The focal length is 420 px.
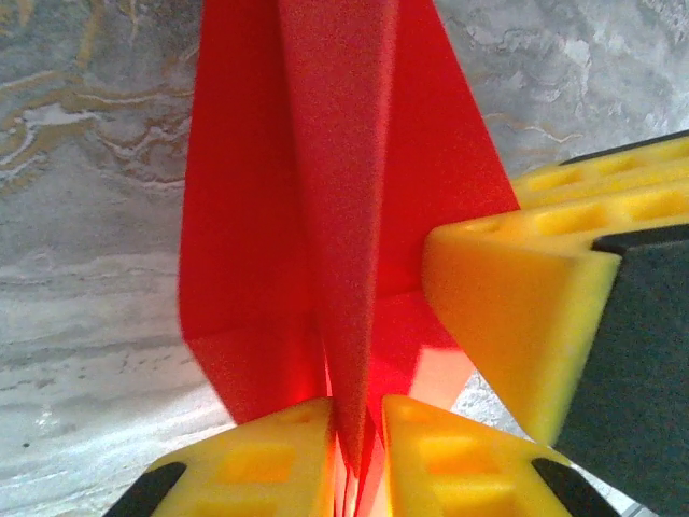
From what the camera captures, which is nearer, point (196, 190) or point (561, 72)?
point (196, 190)

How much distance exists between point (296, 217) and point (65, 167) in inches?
1.75

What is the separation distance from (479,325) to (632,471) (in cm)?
3.1

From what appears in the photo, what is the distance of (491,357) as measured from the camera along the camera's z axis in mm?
75

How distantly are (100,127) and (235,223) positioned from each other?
0.031 m

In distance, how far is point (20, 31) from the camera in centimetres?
7.1

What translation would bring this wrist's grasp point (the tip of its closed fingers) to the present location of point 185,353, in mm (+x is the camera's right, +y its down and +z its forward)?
(-40, -13, 7)

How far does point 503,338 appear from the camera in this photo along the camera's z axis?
0.071m

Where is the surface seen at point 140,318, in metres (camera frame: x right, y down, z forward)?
(-0.046, 0.013, 0.092)

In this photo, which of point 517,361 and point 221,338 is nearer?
point 517,361

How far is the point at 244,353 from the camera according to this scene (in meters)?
0.093

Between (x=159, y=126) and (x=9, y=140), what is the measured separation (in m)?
0.025

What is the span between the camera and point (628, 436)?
0.062 metres

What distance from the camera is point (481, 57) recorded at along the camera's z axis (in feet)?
0.382

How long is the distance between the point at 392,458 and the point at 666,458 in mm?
40

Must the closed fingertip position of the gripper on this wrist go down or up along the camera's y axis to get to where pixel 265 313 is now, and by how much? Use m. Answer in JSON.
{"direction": "up", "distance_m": 0.023}

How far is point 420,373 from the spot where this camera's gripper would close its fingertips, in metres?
0.021

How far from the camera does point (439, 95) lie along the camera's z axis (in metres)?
0.078

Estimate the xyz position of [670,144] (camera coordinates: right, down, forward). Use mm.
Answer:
(66, -24, 87)

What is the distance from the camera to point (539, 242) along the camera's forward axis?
0.064m

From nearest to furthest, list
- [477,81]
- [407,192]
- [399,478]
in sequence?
[399,478], [407,192], [477,81]

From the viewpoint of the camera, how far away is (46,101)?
75mm

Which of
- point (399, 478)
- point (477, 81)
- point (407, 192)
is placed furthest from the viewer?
point (477, 81)

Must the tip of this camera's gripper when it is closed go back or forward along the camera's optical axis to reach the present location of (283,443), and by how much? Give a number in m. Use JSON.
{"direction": "back", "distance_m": 0.022}

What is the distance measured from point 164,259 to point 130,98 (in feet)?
0.108

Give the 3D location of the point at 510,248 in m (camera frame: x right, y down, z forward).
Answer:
(0.025, -0.002, 0.066)

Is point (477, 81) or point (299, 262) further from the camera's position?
point (477, 81)
